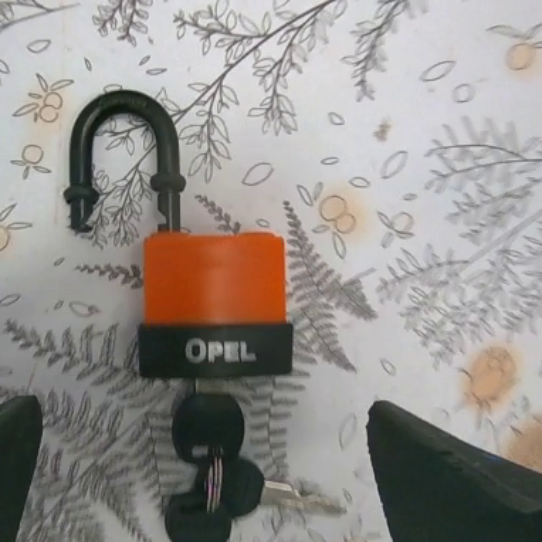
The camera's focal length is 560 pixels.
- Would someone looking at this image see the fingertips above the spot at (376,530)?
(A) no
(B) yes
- (B) yes
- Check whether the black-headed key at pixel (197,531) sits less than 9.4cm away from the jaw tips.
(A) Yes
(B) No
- (A) Yes
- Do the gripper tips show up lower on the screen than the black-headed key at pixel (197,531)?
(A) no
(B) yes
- (A) no
